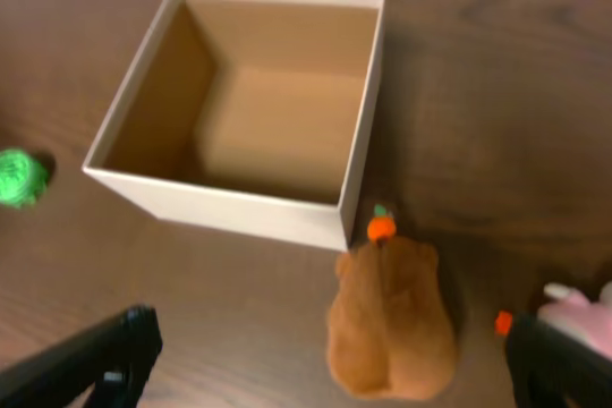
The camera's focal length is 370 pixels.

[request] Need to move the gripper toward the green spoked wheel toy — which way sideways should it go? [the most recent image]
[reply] Left.
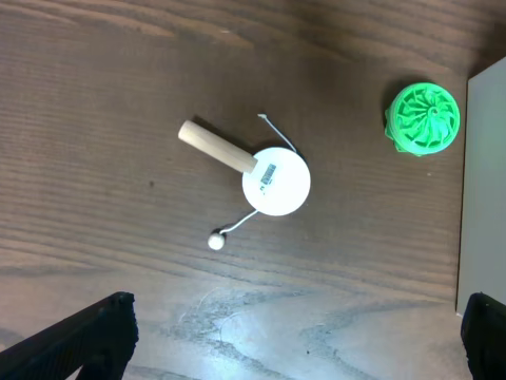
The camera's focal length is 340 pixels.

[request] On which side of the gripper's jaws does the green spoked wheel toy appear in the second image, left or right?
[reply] Right.
